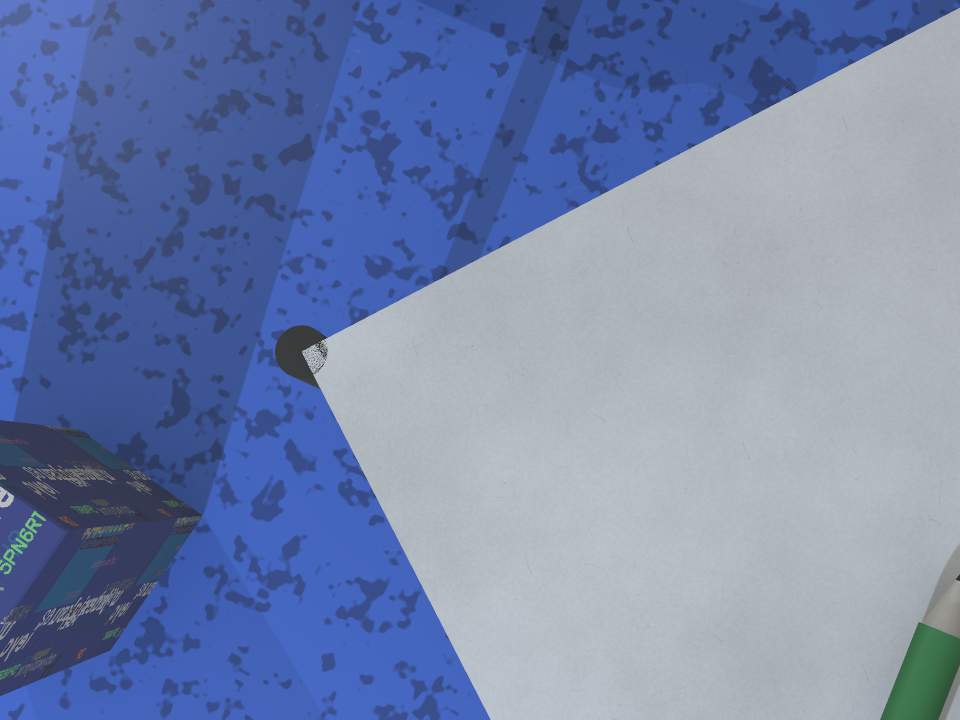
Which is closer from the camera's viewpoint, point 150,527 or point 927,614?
point 927,614

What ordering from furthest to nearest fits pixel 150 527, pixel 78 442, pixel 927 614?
pixel 78 442 → pixel 150 527 → pixel 927 614

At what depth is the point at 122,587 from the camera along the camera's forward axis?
0.611 metres

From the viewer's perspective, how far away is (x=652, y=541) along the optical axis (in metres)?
0.358

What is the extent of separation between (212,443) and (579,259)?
1.161ft

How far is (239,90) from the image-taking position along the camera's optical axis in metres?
0.693

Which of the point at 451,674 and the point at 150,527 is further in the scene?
the point at 451,674

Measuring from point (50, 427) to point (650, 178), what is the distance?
0.359 meters

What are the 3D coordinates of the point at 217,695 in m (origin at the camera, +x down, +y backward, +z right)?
(0.149, -0.672, -0.116)

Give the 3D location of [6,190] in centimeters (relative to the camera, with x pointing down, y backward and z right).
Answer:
(-7.7, -69.2, -21.6)

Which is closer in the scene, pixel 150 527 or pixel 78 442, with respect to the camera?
pixel 150 527

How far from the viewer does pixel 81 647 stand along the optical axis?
0.610 m

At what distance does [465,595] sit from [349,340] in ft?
0.219

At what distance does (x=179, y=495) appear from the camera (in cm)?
67.9

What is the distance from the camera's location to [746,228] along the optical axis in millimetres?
363

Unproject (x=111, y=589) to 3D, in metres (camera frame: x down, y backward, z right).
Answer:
(0.090, -0.593, -0.144)

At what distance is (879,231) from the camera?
36.2cm

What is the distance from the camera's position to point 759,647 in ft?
1.165

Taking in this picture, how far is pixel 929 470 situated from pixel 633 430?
70mm

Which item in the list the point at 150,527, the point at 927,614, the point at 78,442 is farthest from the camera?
the point at 78,442

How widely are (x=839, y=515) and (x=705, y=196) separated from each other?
82 mm

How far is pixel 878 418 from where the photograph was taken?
14.12 inches

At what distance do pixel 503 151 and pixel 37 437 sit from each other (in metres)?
0.241
